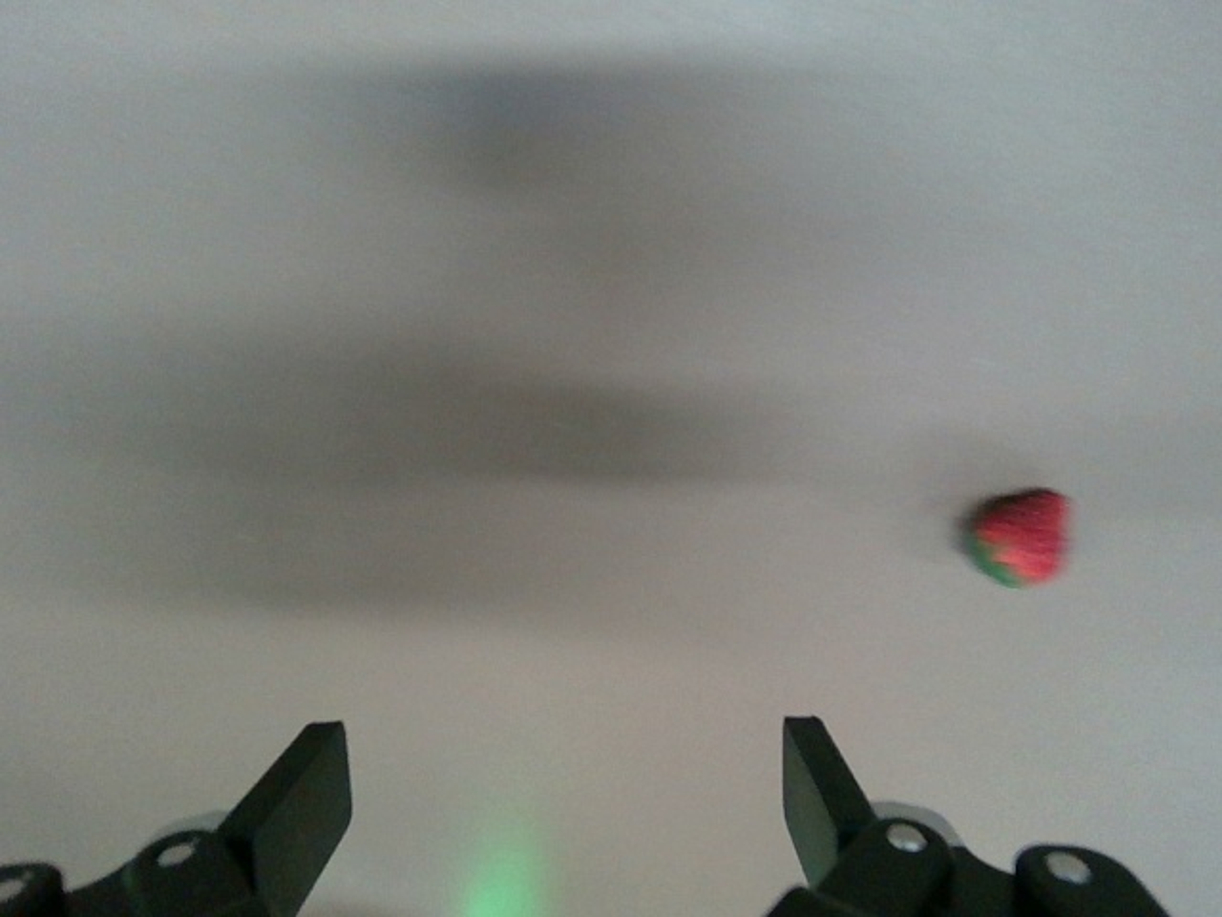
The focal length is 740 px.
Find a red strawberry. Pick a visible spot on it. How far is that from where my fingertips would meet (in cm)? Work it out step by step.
Where the fingertips would meet: pixel (567, 730), depth ≈ 16.4 cm
Red strawberry: pixel (1020, 530), depth ≈ 27.0 cm
Forward = object depth - fingertip depth = 27.0 - 16.4 = 10.6 cm
Right of the fingertips ≈ 16.0 cm
Down from the fingertips ≈ -3.4 cm
Distance = √(forward² + right² + down²) = √(10.6² + 16.0² + (-3.4)²) = 19.5 cm
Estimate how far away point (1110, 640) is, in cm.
31.2
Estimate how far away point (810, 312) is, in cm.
25.3
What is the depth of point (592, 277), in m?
0.253
